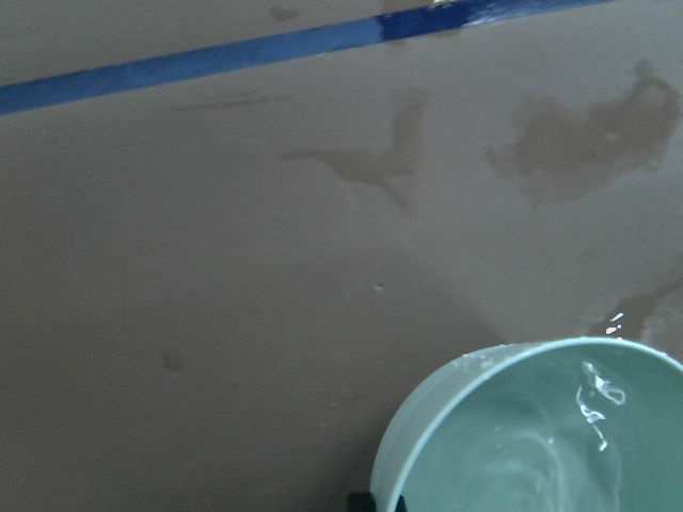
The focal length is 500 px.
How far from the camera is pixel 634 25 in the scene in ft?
0.66

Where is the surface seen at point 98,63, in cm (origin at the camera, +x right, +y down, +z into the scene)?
(-8.6, -6.9, 17.5)

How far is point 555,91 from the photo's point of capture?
197 mm

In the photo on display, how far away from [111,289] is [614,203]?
19.9 centimetres

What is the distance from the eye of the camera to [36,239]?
0.18 meters

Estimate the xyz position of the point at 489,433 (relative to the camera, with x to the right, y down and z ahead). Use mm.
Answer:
(55, 66, 186)

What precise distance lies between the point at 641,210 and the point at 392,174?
0.348 ft

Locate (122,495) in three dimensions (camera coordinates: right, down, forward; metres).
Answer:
(-0.082, 0.088, 0.184)

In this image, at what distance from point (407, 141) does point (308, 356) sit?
9.1cm

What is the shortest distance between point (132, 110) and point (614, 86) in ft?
0.61

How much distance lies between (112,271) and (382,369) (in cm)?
10.7

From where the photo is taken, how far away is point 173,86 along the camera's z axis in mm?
179

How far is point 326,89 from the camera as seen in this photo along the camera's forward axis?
0.19 m

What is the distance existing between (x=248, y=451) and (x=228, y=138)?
0.388ft

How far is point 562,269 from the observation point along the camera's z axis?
20.1 centimetres

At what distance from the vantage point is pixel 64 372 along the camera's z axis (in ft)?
0.59

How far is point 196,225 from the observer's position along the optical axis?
0.18 meters

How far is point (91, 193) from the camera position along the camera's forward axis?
0.18 m

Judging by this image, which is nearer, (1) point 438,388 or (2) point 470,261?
(1) point 438,388
